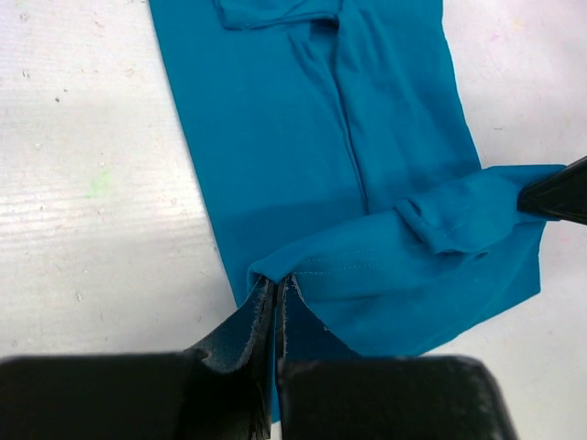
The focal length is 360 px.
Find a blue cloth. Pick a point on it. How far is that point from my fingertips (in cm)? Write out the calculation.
Where the fingertips would meet: pixel (279, 282), depth ~ 14.8 cm
Blue cloth: pixel (341, 178), depth ~ 23.5 cm
Ahead = object depth - fingertip depth = 23.5 - 14.8 = 8.7 cm
Right of the fingertips ~ 3.6 cm
Down from the fingertips ~ -5.4 cm
Distance = sqrt(ahead**2 + right**2 + down**2) = sqrt(8.7**2 + 3.6**2 + (-5.4)**2) = 10.9 cm
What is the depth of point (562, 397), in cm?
29.2
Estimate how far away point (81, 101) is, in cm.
18.8
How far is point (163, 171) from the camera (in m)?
0.20
